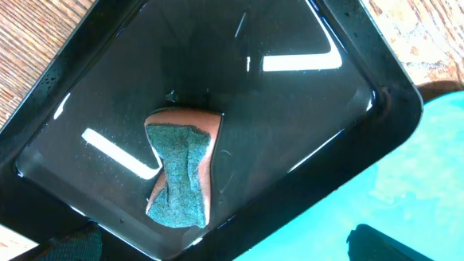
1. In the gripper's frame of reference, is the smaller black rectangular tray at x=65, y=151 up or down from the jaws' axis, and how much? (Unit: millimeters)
Down 25 millimeters.
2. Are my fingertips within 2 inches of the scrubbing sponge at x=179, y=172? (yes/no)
No.
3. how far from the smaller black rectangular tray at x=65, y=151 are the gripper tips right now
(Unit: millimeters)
174 millimeters.
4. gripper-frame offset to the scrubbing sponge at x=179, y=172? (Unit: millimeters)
Left 33 millimeters, down 28 millimeters, forward 87 millimeters.
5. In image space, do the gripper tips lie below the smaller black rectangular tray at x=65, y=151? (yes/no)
Yes.
